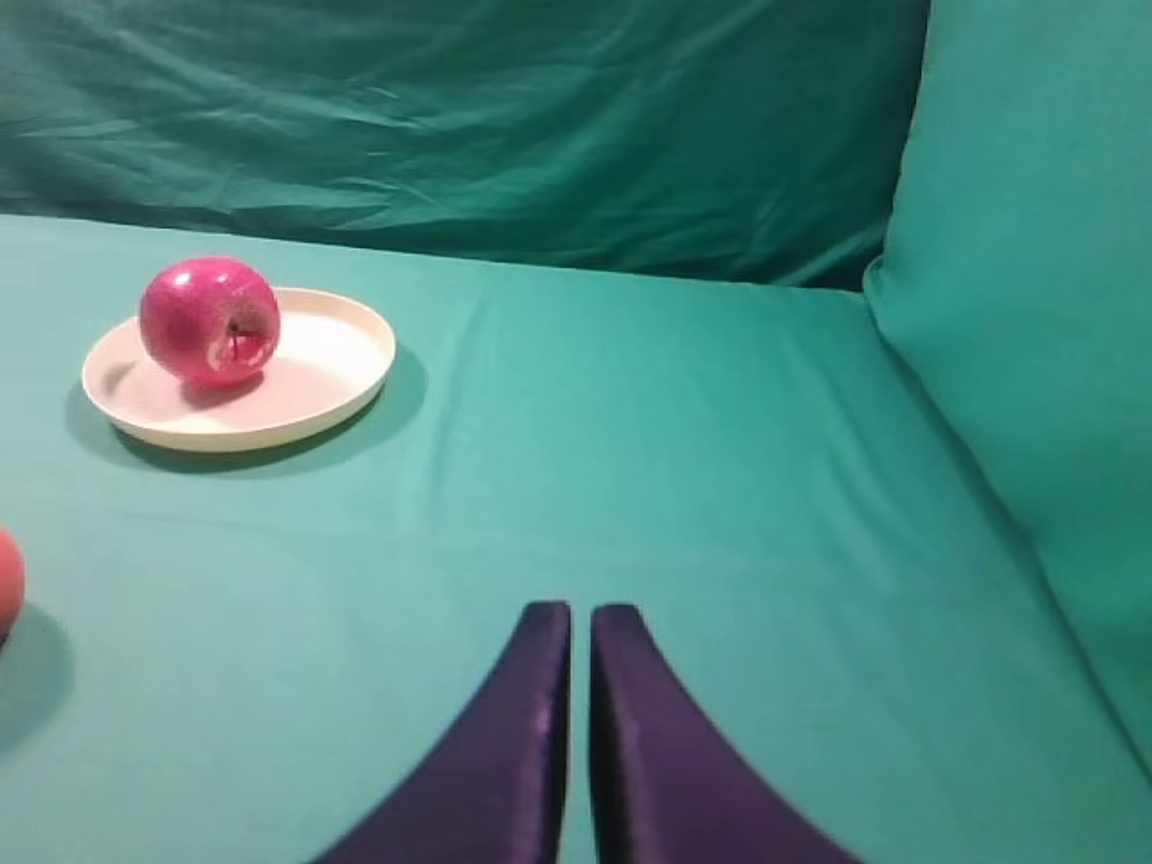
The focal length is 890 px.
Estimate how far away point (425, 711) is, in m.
0.375
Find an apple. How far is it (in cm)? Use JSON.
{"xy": [211, 323], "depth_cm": 52.1}
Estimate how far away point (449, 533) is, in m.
0.469
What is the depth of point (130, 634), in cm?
40.3
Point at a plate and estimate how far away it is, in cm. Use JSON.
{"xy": [333, 359], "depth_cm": 60.4}
